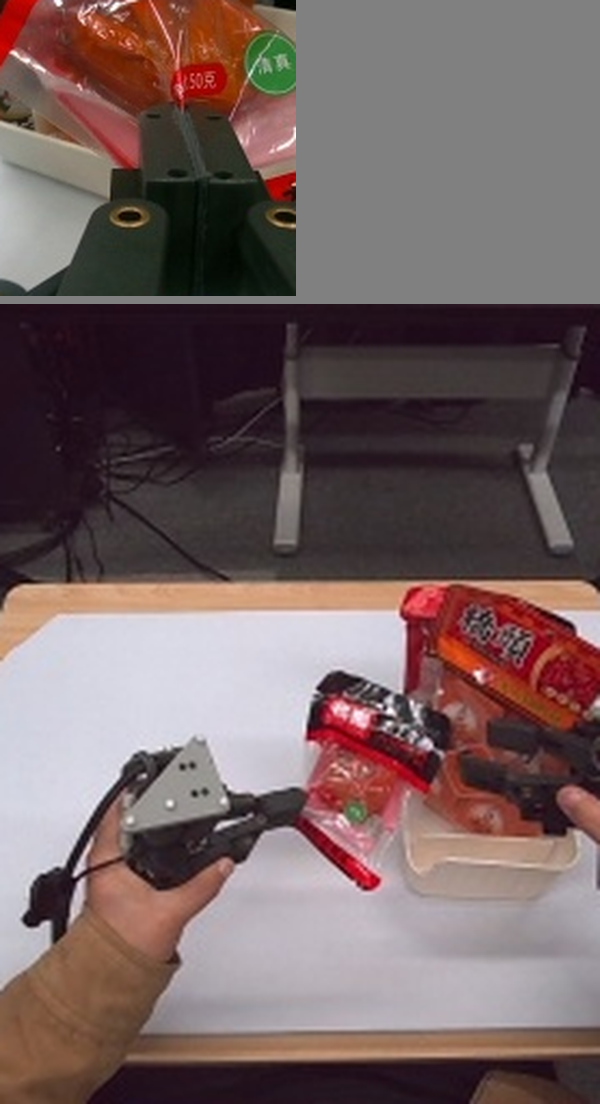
Estimate depth: the packet at pixel x=124, y=27. 0.125 meters
quick q: the point at x=234, y=213 farther from cam than the point at x=132, y=286? yes
Does the point at x=27, y=234 lie beyond 0.23 meters of the camera? yes
